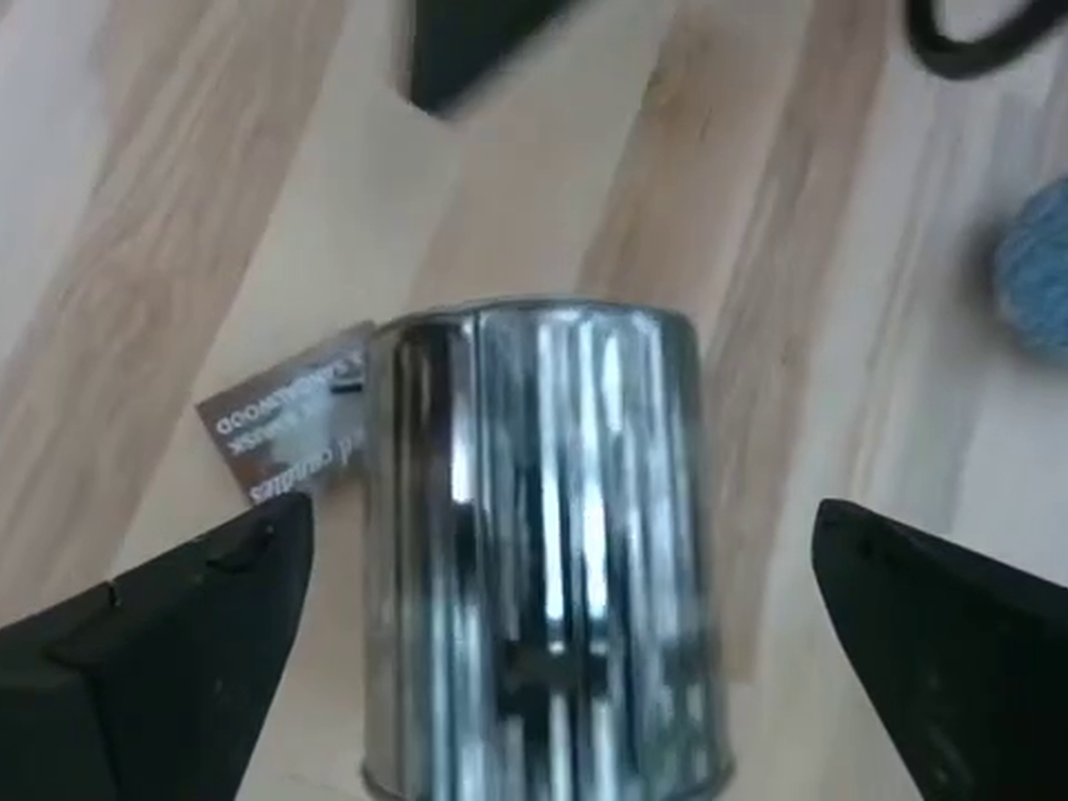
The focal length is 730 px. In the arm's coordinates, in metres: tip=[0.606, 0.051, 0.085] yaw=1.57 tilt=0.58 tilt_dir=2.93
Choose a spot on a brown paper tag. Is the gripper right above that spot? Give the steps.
Brown paper tag: at (283, 423)
Where the gripper would land: (492, 540)
Error right in the image ~ -0.057 m
Error up in the image ~ 0.031 m
Image right, in the arm's axes = (cos(yaw), sin(yaw)) = (cos(1.57), sin(1.57)) = (0.001, 1.000)
Image up, in the arm's axes = (-sin(yaw), cos(yaw)) = (-1.000, 0.001)
Move = error right * image right + error up * image up = -0.057 * (0.001, 1.000) + 0.031 * (-1.000, 0.001) = (-0.031, -0.057) m
Goal = tip + move = (0.606, 0.051) + (-0.031, -0.057) = (0.575, -0.006) m
Length of the move = sqrt((-0.031)**2 + (-0.057)**2) = 0.065 m
Lined up (within 0.02 m)? 0.065 >= 0.02, so no
